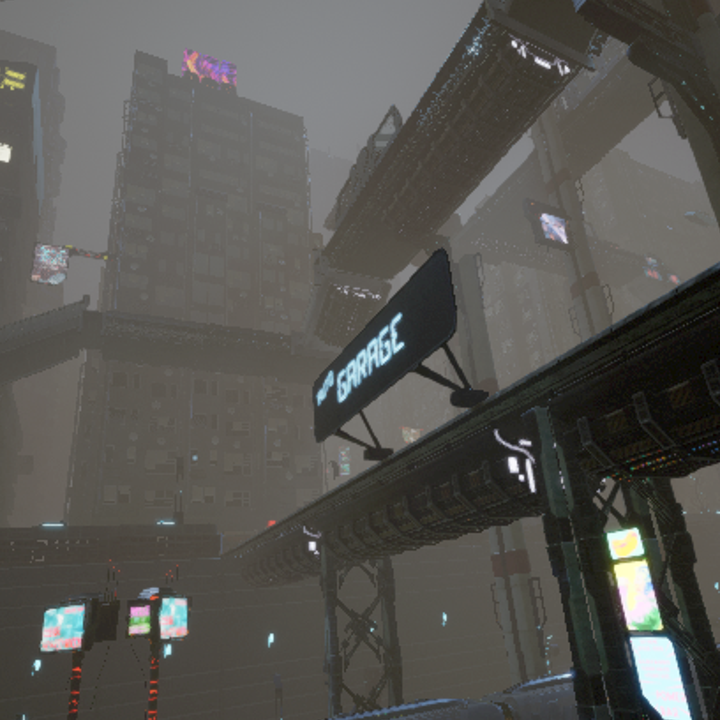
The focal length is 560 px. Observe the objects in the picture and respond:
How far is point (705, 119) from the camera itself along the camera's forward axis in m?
19.0

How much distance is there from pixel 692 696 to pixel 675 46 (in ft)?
64.8

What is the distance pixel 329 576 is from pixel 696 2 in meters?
25.7

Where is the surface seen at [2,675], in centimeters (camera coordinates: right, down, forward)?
(-1701, 1515, 2720)

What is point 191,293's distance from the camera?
166 ft

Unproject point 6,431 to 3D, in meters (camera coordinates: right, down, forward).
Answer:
(-27.15, 5.69, 44.97)

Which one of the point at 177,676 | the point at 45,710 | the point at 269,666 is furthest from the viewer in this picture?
the point at 269,666

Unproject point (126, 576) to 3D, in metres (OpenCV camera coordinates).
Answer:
(-12.62, 11.84, 30.82)

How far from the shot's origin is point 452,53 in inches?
977

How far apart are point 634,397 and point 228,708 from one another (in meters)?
29.9

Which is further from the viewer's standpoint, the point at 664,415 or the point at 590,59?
the point at 590,59

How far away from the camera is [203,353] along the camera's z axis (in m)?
40.7

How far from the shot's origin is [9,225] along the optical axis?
4998 cm

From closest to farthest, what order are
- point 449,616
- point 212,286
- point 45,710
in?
point 45,710
point 449,616
point 212,286

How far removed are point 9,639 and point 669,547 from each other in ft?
99.1

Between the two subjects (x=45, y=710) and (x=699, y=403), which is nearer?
(x=699, y=403)

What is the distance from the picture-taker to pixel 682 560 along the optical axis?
11.4 m

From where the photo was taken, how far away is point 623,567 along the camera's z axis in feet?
32.6

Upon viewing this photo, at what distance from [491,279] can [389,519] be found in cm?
6536

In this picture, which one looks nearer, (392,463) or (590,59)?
(392,463)

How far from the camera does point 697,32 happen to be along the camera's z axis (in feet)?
67.9

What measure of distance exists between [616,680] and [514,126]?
23.2m

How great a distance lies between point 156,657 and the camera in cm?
1965
